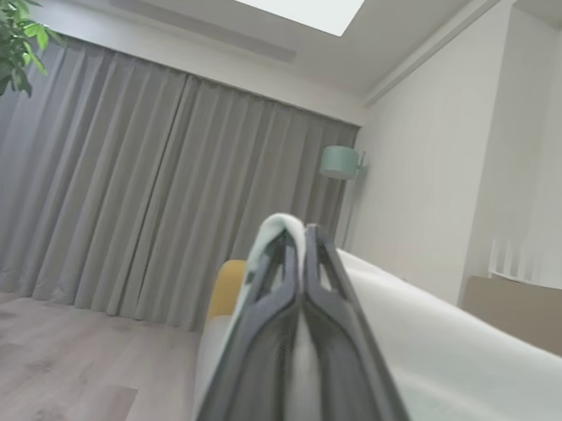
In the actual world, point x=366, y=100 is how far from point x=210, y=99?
About 1355mm.
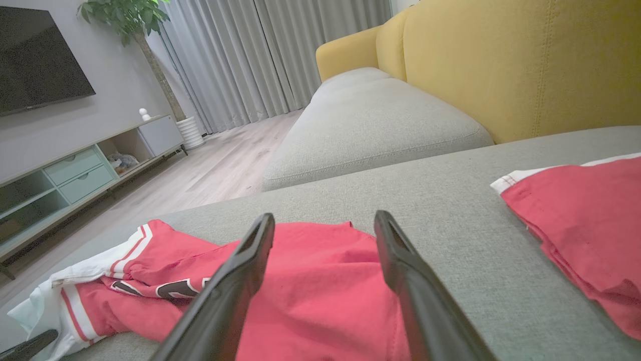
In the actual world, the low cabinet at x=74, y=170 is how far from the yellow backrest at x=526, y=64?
About 2483mm.
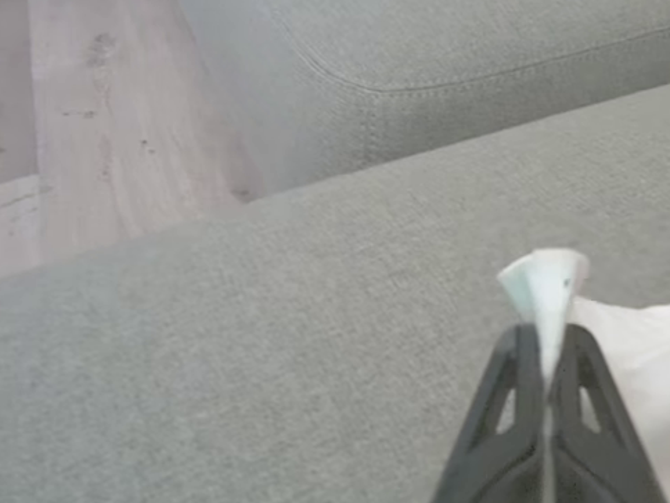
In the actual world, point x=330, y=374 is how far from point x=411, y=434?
About 39mm.
